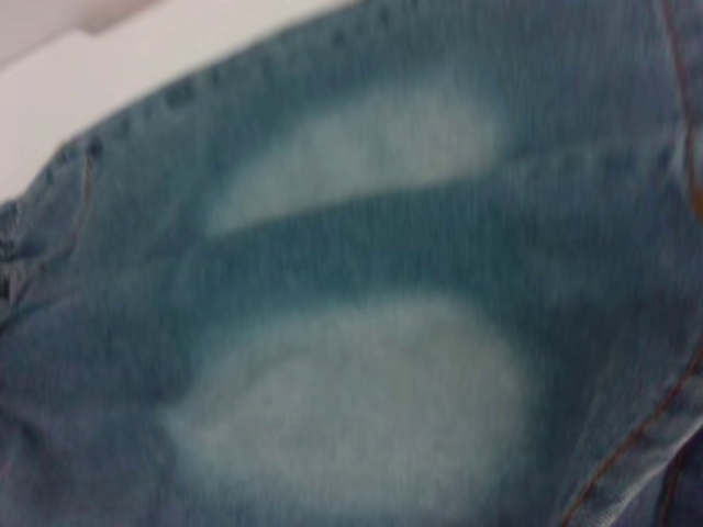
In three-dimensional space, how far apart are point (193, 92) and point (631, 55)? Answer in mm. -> About 272 mm apart.
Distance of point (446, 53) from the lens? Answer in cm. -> 32.5 cm.
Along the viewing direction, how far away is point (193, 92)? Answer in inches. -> Approximately 17.1 in.
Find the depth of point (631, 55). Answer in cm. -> 27.1 cm.
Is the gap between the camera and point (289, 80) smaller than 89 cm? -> Yes
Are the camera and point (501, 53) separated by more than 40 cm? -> No
